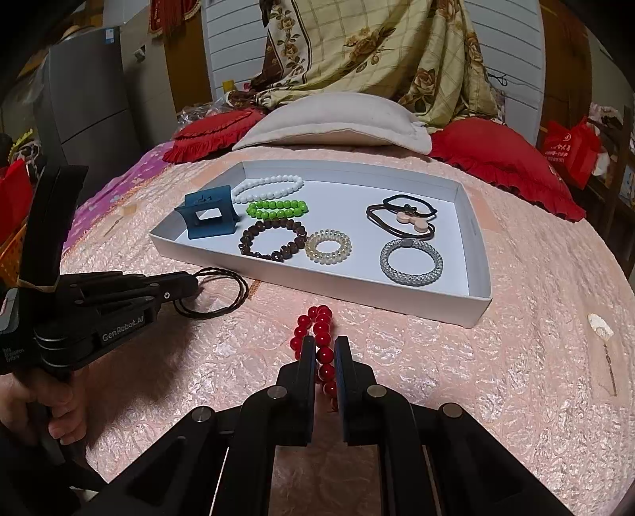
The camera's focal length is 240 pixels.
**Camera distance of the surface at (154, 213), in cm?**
32.0 centimeters or so.

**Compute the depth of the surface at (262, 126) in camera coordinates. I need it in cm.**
It's roughly 46.3 centimeters from the lens.

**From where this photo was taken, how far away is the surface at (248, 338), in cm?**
It's 16.9 centimeters away.

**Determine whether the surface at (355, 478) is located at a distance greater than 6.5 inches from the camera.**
no

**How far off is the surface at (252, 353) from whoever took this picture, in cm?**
About 16.0 centimeters.

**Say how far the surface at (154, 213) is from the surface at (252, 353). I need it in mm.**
Best guess: 317 millimeters.

